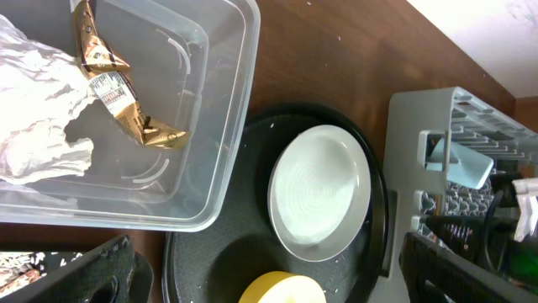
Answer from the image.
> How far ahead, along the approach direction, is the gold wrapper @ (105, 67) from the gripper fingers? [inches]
Looks like 6.0 inches.
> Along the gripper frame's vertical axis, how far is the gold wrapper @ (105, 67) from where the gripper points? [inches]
You'd move 1.5 inches up.
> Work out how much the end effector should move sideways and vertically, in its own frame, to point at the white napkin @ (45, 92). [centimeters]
Shift 16.7 centimeters left and 2.4 centimeters up.
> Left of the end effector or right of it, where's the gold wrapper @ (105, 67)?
Left, no doubt.
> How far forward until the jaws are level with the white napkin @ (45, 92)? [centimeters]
Looks like 13.0 centimeters.
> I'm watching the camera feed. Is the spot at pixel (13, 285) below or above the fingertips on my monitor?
In the photo, the spot at pixel (13, 285) is below the fingertips.
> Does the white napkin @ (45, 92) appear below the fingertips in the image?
No.
